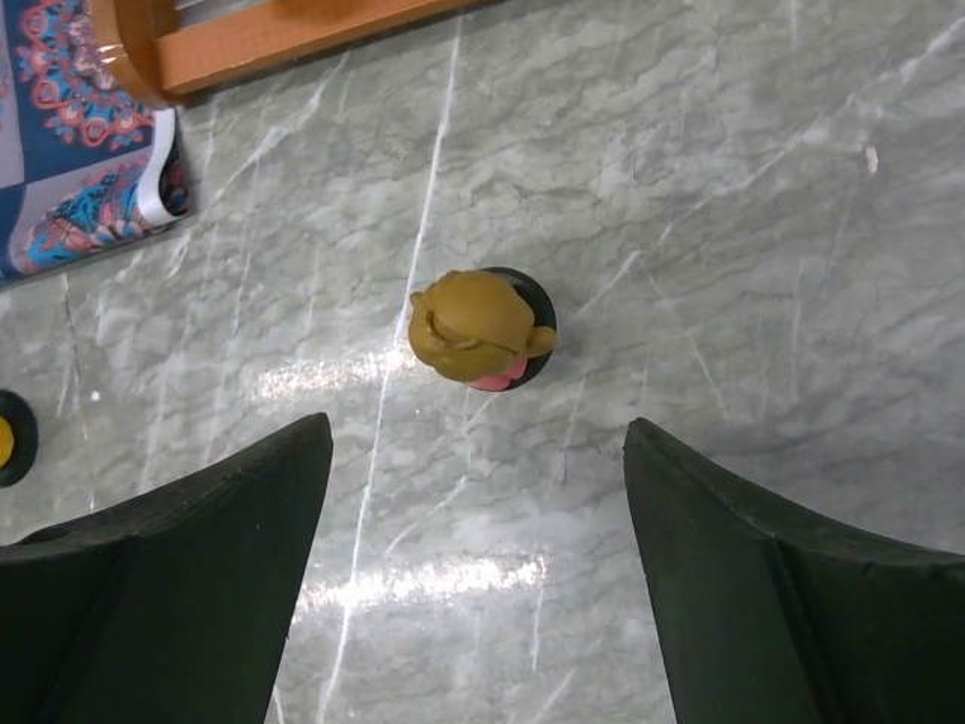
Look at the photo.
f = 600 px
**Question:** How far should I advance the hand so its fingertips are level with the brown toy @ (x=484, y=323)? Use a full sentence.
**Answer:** The forward offset of the brown toy @ (x=484, y=323) from the gripper's fingertips along the tool axis is 3.6 cm.

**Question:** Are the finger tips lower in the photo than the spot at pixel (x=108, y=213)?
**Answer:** Yes.

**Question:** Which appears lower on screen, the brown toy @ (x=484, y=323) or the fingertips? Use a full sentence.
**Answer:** In the picture, the fingertips appear lower than the brown toy @ (x=484, y=323).

